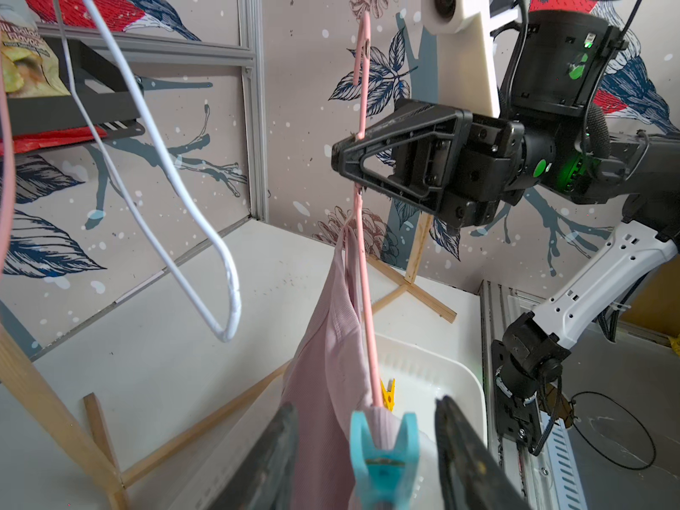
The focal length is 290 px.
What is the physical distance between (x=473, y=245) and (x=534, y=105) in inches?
23.22

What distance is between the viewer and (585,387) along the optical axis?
532 millimetres

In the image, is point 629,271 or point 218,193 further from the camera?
point 218,193

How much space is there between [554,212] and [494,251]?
0.529 feet

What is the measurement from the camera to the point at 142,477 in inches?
15.04

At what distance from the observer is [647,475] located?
0.417 metres

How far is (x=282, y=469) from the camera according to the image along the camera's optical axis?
0.078 metres

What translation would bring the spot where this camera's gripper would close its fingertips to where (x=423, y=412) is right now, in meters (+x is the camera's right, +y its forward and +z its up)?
(0.134, 0.380, -0.198)

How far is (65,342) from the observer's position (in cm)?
52.6

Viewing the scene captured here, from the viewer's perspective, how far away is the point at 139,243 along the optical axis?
668mm

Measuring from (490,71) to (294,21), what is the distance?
2.224 feet

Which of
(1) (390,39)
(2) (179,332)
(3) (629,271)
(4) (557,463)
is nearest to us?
(3) (629,271)

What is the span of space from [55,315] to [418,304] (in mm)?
705

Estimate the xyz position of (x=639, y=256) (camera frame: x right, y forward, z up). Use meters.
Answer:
(0.412, 0.360, -0.002)

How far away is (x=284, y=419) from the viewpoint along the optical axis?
85 millimetres

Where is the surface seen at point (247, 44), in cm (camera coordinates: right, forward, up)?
(-22.6, 72.0, 48.7)

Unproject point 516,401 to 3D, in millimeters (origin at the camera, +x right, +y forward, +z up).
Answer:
(311, 483, -240)

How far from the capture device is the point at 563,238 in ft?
2.152

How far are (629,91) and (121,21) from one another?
920 millimetres

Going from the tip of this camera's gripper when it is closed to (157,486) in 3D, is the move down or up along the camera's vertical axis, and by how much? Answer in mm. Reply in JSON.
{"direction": "down", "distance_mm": 218}

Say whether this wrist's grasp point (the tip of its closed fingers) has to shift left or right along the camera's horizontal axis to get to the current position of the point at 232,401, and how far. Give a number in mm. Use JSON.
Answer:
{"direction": "left", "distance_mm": 170}

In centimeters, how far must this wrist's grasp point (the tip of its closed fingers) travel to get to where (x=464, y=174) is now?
15.5

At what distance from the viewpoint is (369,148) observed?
0.562 feet

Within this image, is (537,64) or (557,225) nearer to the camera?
(537,64)

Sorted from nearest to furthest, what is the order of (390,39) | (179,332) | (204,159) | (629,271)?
(629,271) → (179,332) → (390,39) → (204,159)

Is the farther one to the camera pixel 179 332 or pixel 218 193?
pixel 218 193

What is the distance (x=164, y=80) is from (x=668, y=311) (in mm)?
1256
